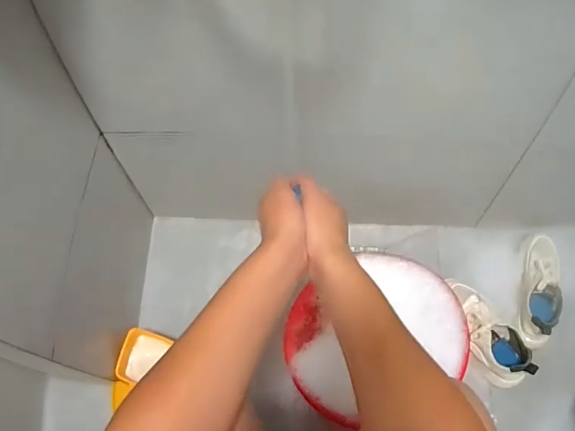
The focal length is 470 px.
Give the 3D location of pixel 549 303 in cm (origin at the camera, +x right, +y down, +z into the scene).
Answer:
(61.1, 21.7, 96.1)

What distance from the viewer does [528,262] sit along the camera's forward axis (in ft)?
3.11

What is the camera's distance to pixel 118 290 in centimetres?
88.1

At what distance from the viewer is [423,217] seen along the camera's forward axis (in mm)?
1027

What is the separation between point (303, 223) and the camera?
0.50 m

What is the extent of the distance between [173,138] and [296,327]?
0.42 metres

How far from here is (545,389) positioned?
85.8 centimetres

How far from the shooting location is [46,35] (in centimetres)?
58.1

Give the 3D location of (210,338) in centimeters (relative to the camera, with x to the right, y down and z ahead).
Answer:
(-7.2, 11.3, 41.6)

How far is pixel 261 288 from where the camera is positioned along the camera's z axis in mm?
447

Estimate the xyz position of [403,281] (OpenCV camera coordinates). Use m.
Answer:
(0.229, 0.133, 0.898)

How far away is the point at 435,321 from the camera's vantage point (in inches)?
33.44

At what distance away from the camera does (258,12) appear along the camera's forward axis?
0.56 meters
